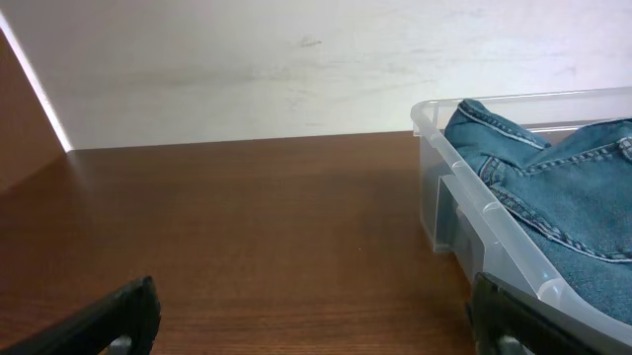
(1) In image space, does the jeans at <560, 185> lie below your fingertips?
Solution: no
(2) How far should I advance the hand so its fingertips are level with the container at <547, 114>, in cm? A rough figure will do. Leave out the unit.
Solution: 26
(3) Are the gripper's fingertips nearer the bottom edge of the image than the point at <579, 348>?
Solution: no
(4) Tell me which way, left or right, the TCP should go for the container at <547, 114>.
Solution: right
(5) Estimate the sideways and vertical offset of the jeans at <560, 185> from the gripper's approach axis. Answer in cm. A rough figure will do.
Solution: 20 to the right, then 5 down
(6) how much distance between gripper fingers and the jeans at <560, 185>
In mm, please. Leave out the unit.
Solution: 266
